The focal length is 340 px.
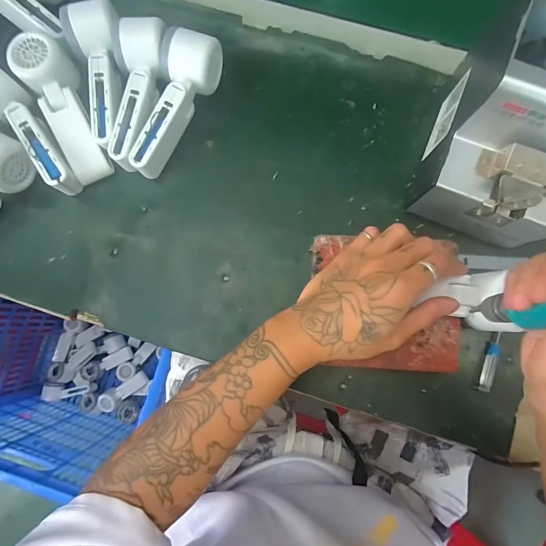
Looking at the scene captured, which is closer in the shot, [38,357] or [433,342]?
[433,342]

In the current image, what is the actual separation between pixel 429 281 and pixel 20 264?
16.87 inches

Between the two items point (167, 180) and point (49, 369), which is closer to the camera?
point (167, 180)

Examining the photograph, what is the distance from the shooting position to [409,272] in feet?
0.900

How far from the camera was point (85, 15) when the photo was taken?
1.202 feet

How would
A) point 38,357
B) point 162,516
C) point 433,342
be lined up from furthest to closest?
point 38,357 > point 433,342 > point 162,516

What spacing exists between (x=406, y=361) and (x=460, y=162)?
0.193 m

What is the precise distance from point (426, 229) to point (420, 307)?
132 millimetres

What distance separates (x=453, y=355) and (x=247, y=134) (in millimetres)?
329

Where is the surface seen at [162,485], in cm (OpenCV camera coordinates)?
(-8.8, 17.0, 27.2)

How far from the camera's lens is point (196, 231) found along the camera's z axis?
388mm

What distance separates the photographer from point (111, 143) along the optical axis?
14.32 inches

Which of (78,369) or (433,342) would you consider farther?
(78,369)

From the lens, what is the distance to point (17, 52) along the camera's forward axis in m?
0.366

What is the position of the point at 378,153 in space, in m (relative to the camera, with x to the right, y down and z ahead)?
(0.126, -0.142, 0.403)

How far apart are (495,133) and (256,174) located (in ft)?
0.794

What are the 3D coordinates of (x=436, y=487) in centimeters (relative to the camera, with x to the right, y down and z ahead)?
(23.7, 31.0, 48.9)

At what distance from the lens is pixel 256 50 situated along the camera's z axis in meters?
0.411

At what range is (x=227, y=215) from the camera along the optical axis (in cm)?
39.3

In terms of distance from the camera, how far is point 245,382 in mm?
282

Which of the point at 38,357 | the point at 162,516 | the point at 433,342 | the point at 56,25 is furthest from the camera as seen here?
the point at 38,357

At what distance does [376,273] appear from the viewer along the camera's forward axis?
281 millimetres

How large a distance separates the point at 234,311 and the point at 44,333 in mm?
926
